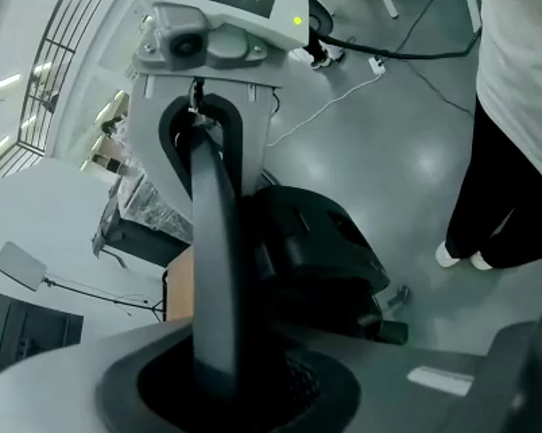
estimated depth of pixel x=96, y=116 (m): 4.21
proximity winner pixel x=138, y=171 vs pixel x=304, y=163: pixel x=138, y=171
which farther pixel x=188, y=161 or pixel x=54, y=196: pixel x=54, y=196
